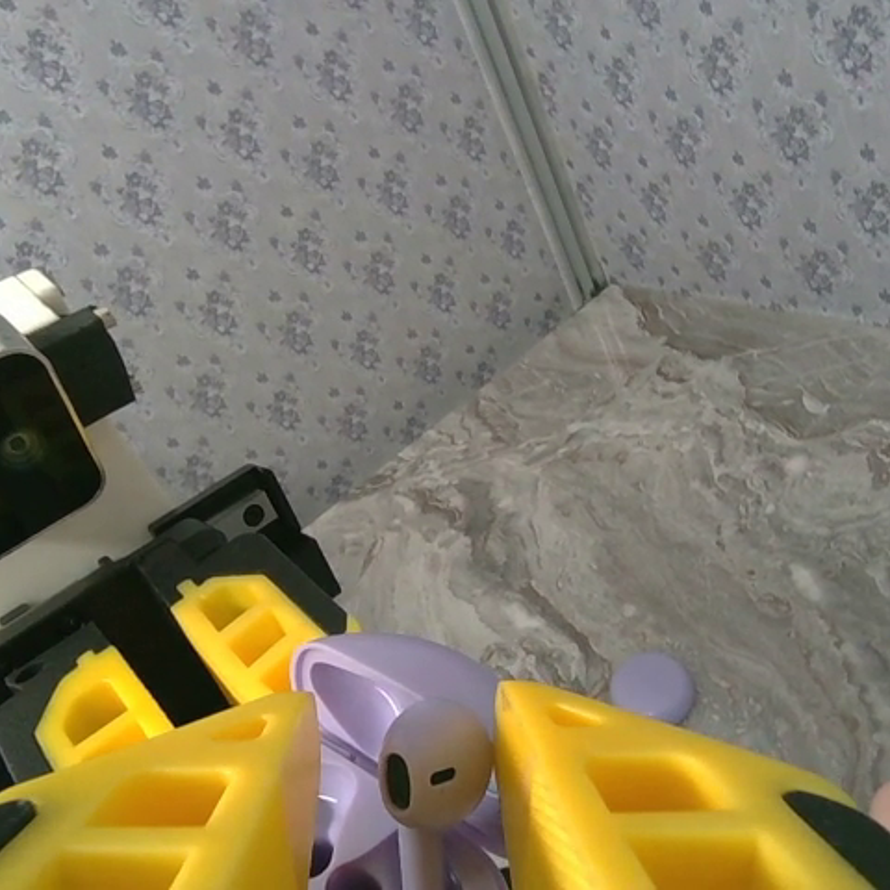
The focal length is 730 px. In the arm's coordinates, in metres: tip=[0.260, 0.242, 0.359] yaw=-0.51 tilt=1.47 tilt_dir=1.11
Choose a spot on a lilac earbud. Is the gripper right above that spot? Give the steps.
Lilac earbud: pixel (436, 751)
Going straight down, the gripper lands at: (407, 719)
Offset right in the image ≈ 0.004 m
Offset up in the image ≈ -0.007 m
Image right, in the arm's axes = (cos(yaw), sin(yaw)) = (cos(-0.51), sin(-0.51)) = (0.873, -0.488)
Image up, in the arm's axes = (-sin(yaw), cos(yaw)) = (0.488, 0.873)
Move = offset right · image right + offset up · image up = 0.004 · (0.873, -0.488) + (-0.007) · (0.488, 0.873) = (0.000, -0.008) m
Goal = tip + move = (0.260, 0.242) + (0.000, -0.008) = (0.260, 0.234) m
Distance to move = √(0.000² + (-0.008)²) = 0.008 m
Lined up (within 0.02 m)? 0.008 < 0.02, so yes
